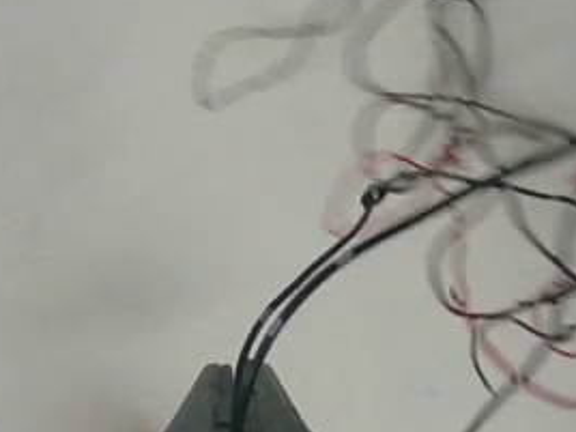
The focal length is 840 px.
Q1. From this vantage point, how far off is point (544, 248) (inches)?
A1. About 12.5 inches

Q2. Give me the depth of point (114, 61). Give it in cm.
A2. About 50.5 centimetres

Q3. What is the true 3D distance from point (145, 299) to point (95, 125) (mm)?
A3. About 117 millimetres

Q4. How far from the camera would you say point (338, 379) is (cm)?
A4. About 41.7 centimetres

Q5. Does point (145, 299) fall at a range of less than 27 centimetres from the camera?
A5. No

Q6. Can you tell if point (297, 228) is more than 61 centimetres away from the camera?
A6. No

